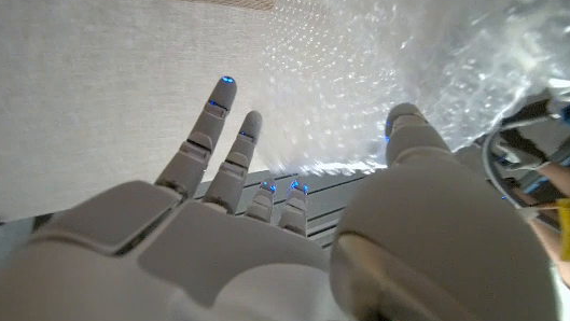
The surface at (37, 167) is how far from the camera? Roughly is fine.
57 cm
Tell me whether the surface at (120, 137) is closer to the camera than the surface at (174, 44). True or false?
false
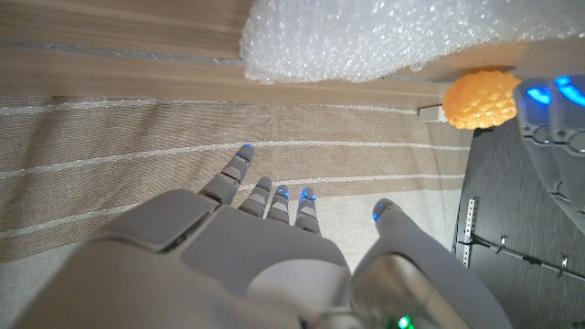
The surface at (62, 121) is how far from the camera? Roughly is fine.
41 cm
Tell me whether the surface at (324, 222) is closer to the camera than the surface at (175, 152). True or false?
false
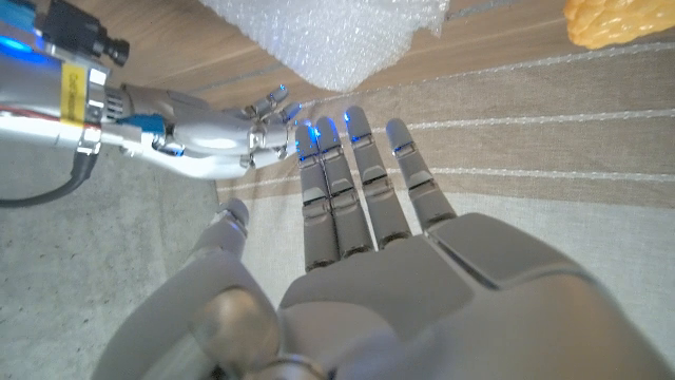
The surface at (61, 212) is how far from the camera? Roughly is fine.
62 cm
Tell me whether the surface at (59, 288) is closer to the camera than the surface at (122, 77). True or false?
false
